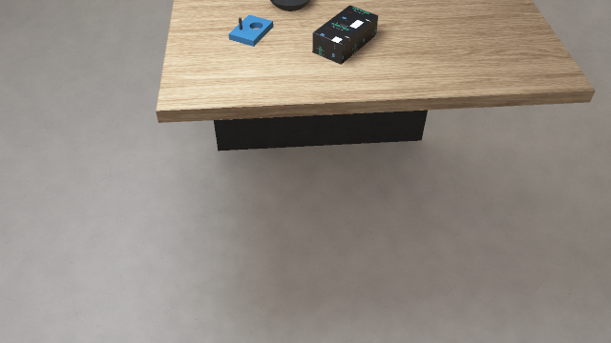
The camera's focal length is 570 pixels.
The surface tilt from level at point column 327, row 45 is 89°.
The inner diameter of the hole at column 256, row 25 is 26 mm.
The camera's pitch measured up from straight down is 44°.
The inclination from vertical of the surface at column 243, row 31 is 88°.
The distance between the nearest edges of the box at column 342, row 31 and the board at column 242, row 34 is 108 mm.
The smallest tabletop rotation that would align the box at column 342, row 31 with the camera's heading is 36°.
